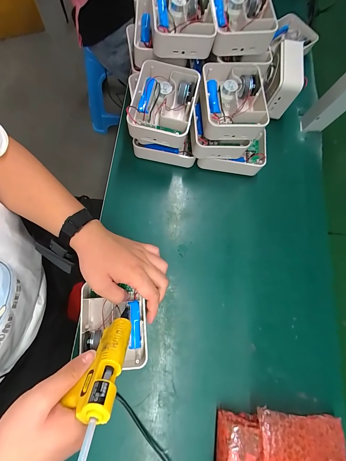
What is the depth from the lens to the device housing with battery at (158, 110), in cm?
38.9
